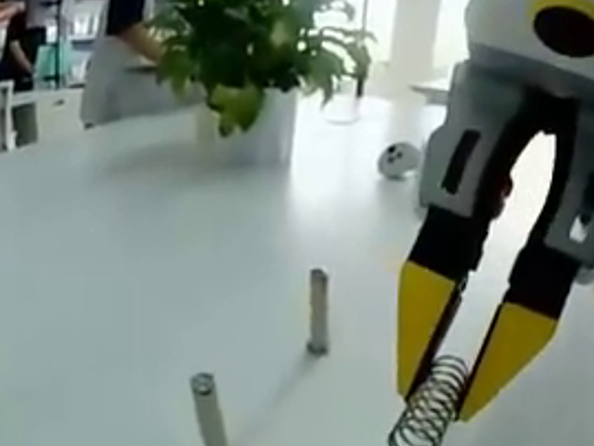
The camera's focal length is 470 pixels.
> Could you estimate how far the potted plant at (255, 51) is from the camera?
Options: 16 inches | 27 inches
27 inches
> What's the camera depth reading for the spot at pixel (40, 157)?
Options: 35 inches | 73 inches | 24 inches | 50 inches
35 inches
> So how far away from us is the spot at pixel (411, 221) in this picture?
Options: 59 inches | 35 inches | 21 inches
21 inches
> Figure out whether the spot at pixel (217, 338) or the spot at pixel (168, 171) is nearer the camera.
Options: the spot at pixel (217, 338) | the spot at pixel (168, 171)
the spot at pixel (217, 338)
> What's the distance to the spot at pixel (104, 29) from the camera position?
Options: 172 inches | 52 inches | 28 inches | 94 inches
52 inches
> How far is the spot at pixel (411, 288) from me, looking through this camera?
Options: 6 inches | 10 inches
6 inches
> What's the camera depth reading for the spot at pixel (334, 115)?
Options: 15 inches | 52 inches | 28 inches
52 inches
